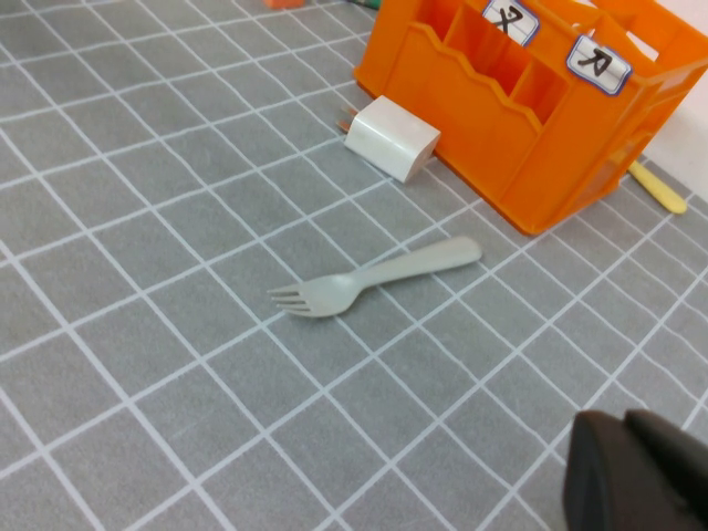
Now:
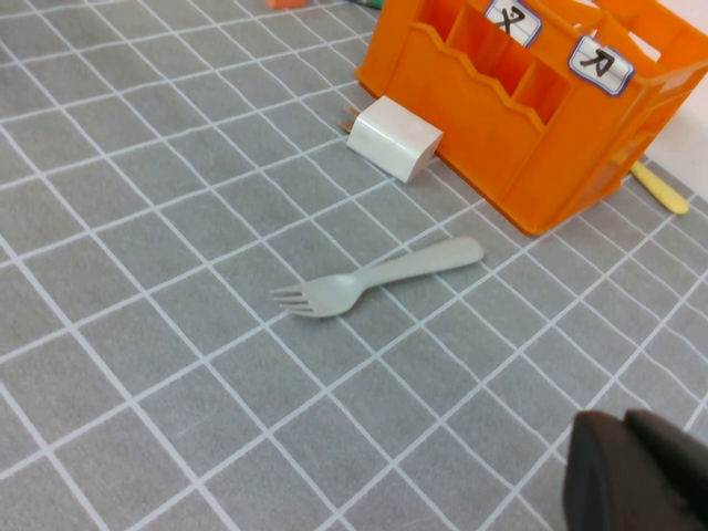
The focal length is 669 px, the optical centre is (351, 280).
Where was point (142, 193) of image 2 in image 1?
[139, 192]
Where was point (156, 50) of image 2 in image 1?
[153, 50]
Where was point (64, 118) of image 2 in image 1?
[61, 118]
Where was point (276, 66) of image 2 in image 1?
[273, 66]
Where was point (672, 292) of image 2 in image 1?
[670, 292]
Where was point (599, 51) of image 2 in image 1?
[596, 50]
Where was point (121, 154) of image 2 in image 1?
[117, 154]
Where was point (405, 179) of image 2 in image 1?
[403, 179]
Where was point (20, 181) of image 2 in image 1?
[16, 182]
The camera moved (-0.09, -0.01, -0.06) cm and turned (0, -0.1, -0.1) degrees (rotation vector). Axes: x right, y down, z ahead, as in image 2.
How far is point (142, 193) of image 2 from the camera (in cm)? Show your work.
In image 1: (139, 192)
Lens distortion: small
Without the rotation = (139, 192) rotated by (0, 0.1, 0.1) degrees = (140, 192)
Parallax in x = 140 - 142 = -2 px, too small to triangulate
Depth ≈ 36.6 cm
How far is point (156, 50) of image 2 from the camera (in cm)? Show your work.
In image 1: (153, 50)
Lens distortion: small
Without the rotation = (153, 50) rotated by (0, 0.1, 0.1) degrees = (155, 50)
Parallax in x = 155 - 156 = -1 px, too small to triangulate
Depth ≈ 45.5 cm
